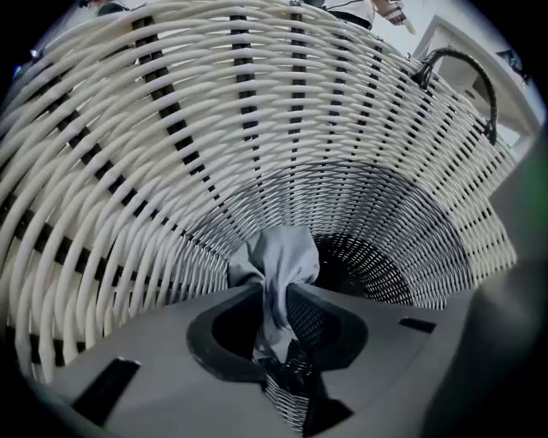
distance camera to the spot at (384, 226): 0.175 metres
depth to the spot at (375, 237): 0.196 metres
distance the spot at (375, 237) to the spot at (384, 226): 0.029 metres
